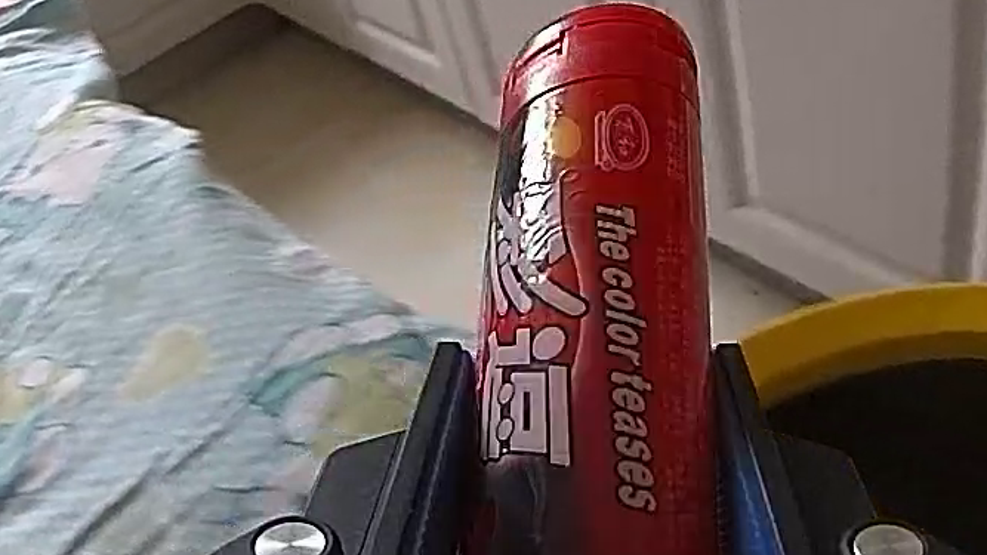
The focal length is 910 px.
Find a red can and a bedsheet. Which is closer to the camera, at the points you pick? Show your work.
Red can: at (591, 545), depth: about 8.8 cm
Bedsheet: at (154, 364), depth: about 29.0 cm
Compare the depths: 8.8 < 29.0
Closer to the camera: red can
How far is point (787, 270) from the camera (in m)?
0.870
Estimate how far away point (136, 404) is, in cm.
27.4
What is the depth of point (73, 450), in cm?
26.1
